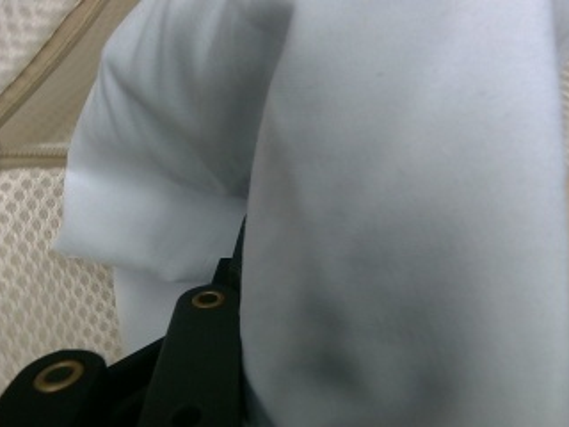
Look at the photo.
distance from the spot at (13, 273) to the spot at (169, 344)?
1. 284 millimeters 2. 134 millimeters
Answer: 2
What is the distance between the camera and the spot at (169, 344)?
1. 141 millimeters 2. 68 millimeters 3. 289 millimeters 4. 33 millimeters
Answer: 2
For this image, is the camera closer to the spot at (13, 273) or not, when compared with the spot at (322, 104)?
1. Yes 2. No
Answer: 2
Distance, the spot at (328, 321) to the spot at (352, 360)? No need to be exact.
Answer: 7 millimeters
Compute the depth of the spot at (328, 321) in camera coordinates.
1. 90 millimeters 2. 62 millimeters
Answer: 2
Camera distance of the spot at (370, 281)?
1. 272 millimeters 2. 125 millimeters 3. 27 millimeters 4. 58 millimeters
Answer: 4
